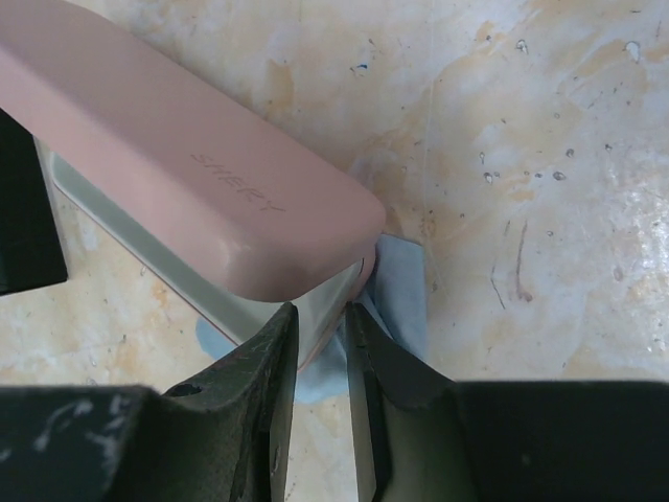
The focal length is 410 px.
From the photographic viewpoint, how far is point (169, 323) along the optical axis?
0.202 metres

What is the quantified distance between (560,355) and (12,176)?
26.1 cm

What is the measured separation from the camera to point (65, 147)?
0.311 feet

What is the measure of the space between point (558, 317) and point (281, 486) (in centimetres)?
10.1

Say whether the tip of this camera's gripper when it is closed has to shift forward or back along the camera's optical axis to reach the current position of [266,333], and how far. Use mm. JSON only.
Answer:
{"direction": "back", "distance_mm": 38}

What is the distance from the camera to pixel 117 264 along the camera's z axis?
211mm

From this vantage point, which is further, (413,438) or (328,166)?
(328,166)

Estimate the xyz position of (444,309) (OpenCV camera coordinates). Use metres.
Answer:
(0.040, 0.020, 0.149)

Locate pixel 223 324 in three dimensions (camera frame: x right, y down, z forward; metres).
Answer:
(-0.045, 0.029, 0.167)

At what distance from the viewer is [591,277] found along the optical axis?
0.129 m

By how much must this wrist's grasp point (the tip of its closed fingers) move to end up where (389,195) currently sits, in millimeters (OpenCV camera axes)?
(24, -42, 2)

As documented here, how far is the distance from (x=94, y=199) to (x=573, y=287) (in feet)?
0.661

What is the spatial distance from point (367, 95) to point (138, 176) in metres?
0.092

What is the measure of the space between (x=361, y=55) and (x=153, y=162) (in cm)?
9.4

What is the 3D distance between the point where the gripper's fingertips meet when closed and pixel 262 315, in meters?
0.029

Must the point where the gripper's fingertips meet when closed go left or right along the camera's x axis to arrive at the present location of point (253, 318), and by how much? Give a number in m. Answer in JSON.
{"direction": "left", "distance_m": 0.029}

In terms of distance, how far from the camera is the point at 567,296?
0.435 feet

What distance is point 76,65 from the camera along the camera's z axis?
11.3cm

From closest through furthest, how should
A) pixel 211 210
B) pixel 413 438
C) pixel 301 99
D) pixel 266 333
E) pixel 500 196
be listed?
pixel 413 438 → pixel 211 210 → pixel 266 333 → pixel 500 196 → pixel 301 99

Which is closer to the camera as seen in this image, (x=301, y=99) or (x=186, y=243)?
(x=186, y=243)

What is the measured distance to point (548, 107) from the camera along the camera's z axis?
0.128 metres

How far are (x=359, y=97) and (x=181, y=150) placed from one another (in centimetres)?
7.7

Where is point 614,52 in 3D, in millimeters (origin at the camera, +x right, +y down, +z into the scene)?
(82, -59, 119)

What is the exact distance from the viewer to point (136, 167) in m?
0.087

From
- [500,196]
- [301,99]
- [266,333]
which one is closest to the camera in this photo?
[266,333]

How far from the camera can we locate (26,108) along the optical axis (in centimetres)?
9.8

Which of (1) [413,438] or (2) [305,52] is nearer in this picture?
(1) [413,438]
